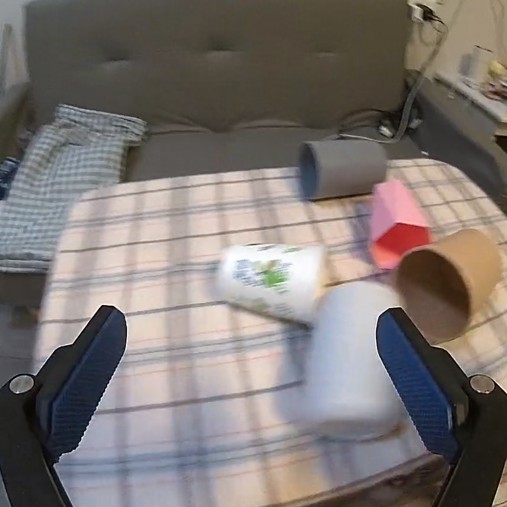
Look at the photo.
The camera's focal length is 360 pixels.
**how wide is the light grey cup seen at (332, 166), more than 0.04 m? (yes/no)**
yes

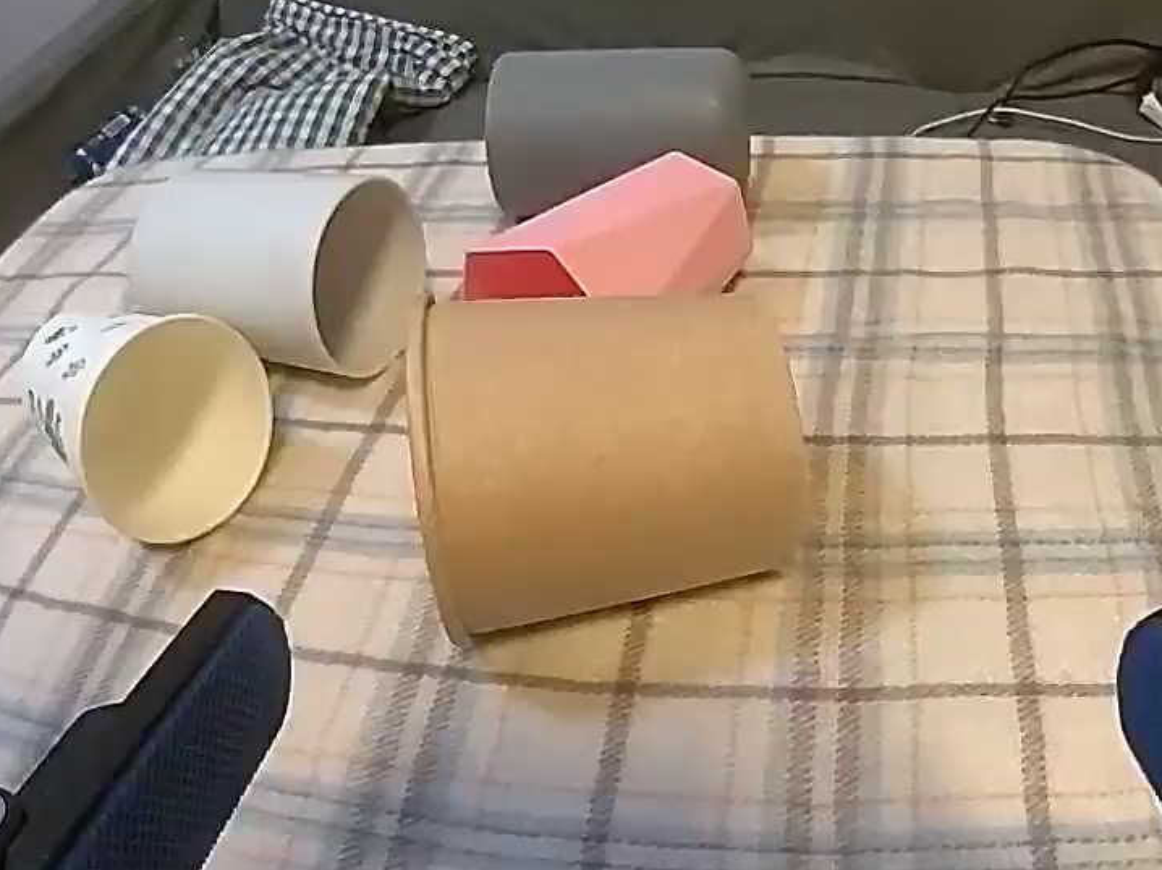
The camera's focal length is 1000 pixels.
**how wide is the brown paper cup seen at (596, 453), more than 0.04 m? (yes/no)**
yes

